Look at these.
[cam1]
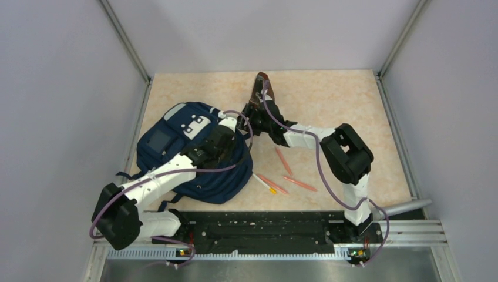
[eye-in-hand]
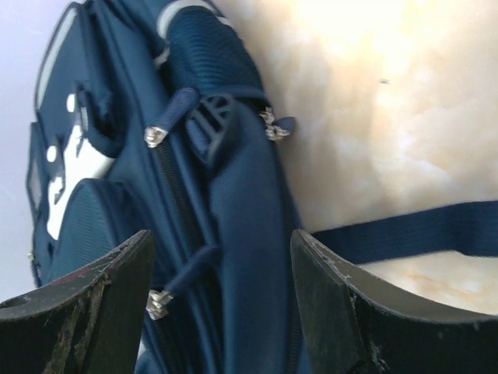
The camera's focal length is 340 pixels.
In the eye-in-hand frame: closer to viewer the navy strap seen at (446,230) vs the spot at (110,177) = navy strap seen at (446,230)
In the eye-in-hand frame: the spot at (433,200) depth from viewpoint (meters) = 0.170
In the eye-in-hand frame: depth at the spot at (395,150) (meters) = 0.182
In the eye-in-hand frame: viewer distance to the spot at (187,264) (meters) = 0.155
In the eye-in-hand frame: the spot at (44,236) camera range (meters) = 0.297
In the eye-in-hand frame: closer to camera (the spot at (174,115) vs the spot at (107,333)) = spot at (107,333)
